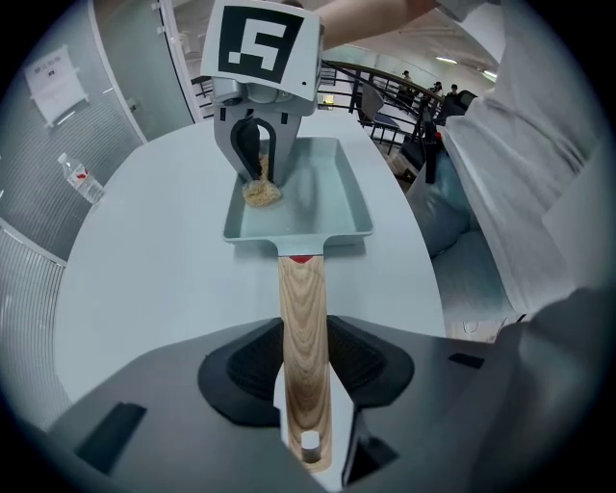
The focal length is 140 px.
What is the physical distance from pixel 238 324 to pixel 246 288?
0.128ft

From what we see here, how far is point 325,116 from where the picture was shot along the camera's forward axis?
33.5 cm

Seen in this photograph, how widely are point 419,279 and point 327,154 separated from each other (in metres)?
0.241

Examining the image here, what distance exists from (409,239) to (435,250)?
0.219 meters

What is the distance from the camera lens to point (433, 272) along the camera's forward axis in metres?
0.158

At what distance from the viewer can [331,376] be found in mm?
112

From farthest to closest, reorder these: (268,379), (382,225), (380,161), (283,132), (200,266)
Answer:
(380,161)
(382,225)
(200,266)
(283,132)
(268,379)

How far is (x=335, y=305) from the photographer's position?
0.465 ft

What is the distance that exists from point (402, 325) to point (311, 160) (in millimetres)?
278

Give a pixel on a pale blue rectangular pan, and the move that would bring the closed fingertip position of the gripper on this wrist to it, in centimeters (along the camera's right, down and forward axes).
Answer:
(327, 207), offset (2.4, -10.7, 8.2)

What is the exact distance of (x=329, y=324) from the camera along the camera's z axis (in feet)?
0.305

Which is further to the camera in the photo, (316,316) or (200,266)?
(200,266)

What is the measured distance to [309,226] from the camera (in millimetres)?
179

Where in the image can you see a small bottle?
(80, 178)

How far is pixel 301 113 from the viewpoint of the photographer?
10.7 centimetres

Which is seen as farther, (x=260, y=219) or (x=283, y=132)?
(x=260, y=219)

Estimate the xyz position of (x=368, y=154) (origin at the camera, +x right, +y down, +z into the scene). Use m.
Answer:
(0.133, -0.194, 0.259)

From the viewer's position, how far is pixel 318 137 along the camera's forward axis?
208 millimetres

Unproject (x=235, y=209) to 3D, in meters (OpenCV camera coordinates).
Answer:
(-0.083, -0.045, 0.163)
